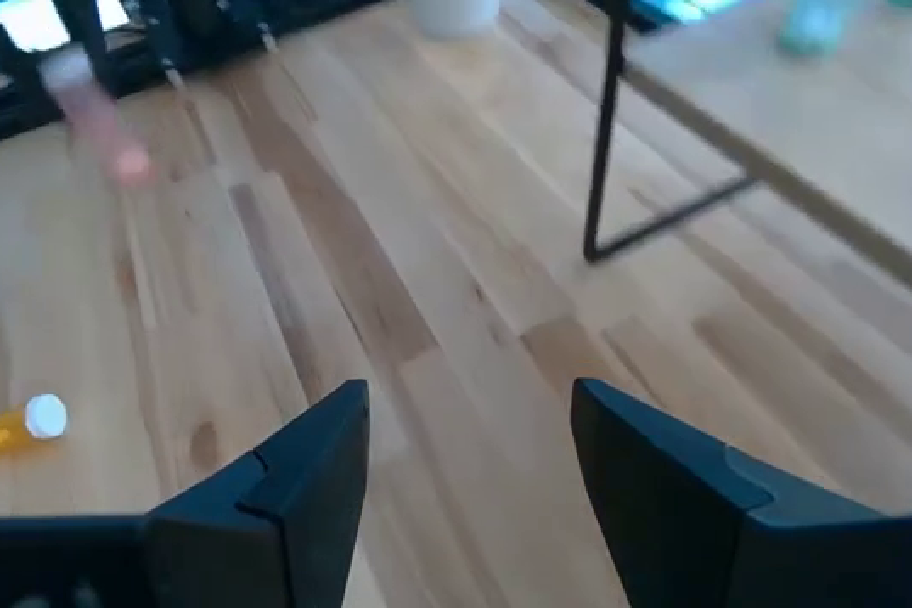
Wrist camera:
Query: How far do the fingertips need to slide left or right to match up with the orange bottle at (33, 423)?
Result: Around 24.6 cm to the left.
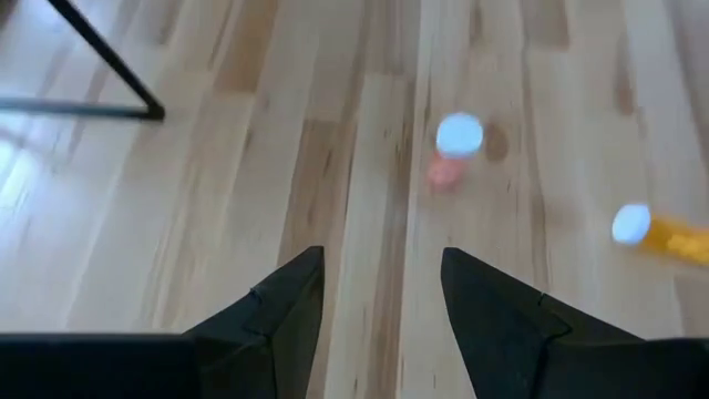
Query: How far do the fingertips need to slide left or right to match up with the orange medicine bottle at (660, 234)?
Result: Around 19.7 cm to the right.
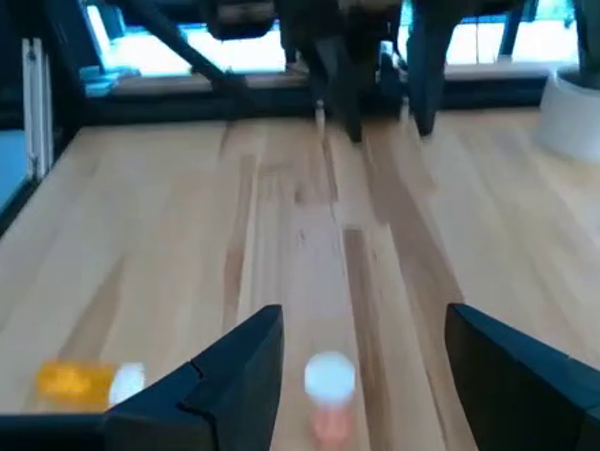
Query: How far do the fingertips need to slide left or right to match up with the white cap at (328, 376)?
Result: Around 1.1 cm to the left.
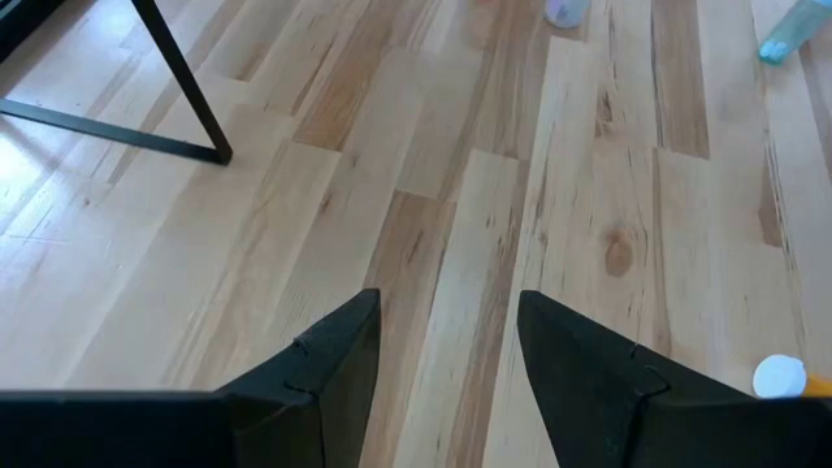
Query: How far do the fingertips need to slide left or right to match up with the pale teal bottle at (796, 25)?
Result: Around 29.3 cm to the right.
